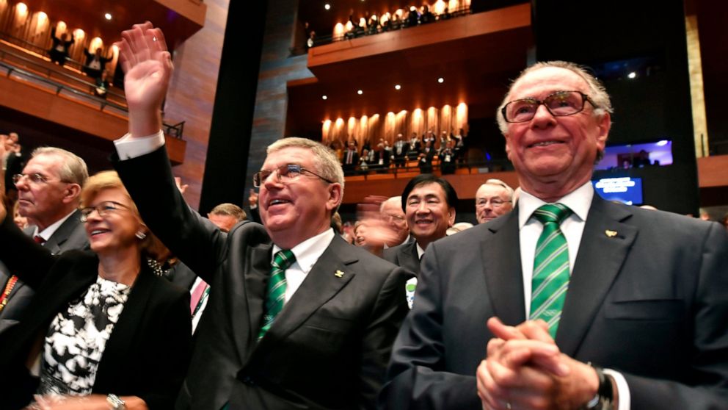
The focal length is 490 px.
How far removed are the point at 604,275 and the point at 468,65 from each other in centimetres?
1164

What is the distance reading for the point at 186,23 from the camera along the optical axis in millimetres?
10695

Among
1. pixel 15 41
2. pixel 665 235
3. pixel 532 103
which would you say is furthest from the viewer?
pixel 15 41

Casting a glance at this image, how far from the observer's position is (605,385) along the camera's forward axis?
0.92m

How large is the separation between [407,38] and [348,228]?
7.59 m

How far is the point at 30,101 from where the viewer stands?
28.0 ft

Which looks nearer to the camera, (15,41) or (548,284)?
(548,284)

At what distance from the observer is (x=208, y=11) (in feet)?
40.3

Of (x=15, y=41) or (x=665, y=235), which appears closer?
(x=665, y=235)

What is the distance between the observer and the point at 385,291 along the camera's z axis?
1618 millimetres

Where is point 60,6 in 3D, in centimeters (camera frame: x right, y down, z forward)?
(-667, -435, 1080)

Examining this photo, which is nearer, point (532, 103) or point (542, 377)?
point (542, 377)

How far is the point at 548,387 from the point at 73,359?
4.97 feet

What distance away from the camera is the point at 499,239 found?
51.4 inches

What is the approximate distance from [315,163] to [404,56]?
430 inches

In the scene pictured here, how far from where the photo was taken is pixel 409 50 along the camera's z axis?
468 inches

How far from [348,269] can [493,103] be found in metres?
12.5

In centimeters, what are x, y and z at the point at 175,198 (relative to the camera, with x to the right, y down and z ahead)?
(-60, -2, 158)

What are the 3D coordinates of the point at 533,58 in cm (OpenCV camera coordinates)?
(388, -334, 1122)

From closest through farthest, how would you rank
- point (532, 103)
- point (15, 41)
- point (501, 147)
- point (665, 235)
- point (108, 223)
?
point (665, 235), point (532, 103), point (108, 223), point (15, 41), point (501, 147)

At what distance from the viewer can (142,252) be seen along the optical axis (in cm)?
193

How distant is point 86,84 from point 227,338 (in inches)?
409

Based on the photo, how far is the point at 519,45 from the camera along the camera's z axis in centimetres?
1117
